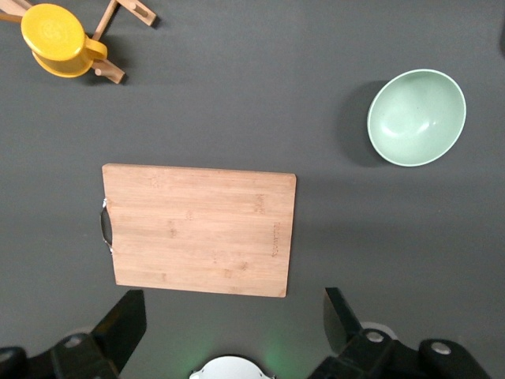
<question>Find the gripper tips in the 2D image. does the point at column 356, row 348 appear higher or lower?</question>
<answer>lower</answer>
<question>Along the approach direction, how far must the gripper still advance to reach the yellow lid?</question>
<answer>234 mm</answer>
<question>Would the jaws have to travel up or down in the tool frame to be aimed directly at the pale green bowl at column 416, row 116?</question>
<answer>up</answer>
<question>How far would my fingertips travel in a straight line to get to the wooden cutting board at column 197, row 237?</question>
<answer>397 mm</answer>
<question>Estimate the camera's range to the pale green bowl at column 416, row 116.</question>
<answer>470 mm</answer>
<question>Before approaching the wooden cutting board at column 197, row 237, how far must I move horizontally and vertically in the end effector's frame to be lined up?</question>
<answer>left by 93 mm / down by 51 mm</answer>
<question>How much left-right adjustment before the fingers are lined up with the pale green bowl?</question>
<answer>right by 259 mm</answer>
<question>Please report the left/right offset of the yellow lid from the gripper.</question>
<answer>left by 237 mm</answer>
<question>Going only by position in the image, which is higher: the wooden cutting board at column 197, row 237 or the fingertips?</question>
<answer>the wooden cutting board at column 197, row 237</answer>
